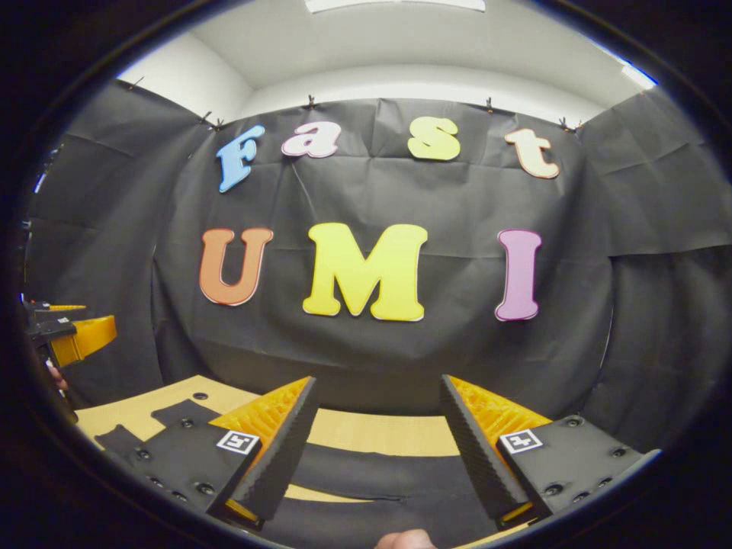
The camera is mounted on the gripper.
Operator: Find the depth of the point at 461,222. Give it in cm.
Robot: Around 68.7 centimetres.
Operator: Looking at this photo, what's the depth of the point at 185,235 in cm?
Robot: Around 74.3 centimetres.
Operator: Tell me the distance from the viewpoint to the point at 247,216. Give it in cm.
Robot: Around 76.0 centimetres.
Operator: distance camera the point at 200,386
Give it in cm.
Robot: Around 63.8 centimetres.
